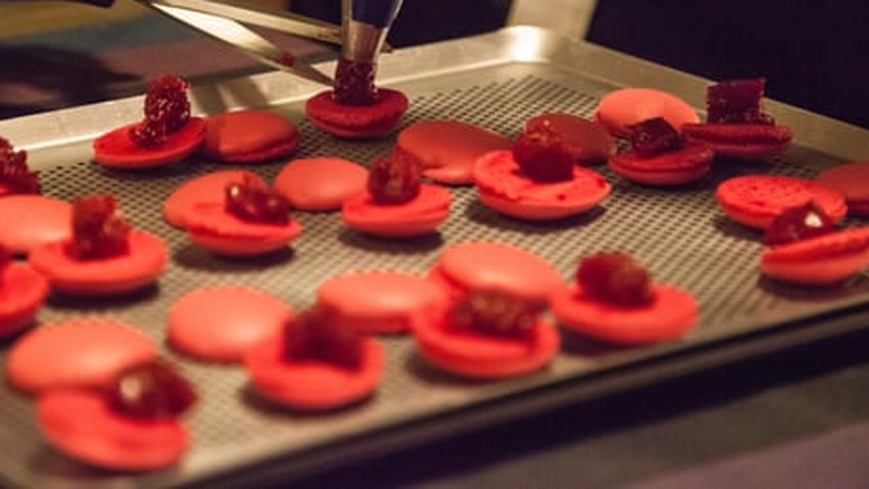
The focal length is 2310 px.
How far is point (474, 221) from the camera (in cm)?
74.8
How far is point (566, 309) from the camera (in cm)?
65.2
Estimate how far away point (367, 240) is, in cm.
72.8
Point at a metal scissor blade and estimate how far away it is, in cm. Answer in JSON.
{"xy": [221, 6], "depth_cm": 87.7}
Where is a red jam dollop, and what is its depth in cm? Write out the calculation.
Pixel: (493, 313)
Opposite edges: (446, 313), (538, 315)
Size in the image = sqrt((538 - 446)**2 + (315 - 313)**2) = 92 px
Physical size ~ 2.5 cm
Depth = focal length * physical size / size in the image = 2310 * 2.5 / 92 = 62.8 cm
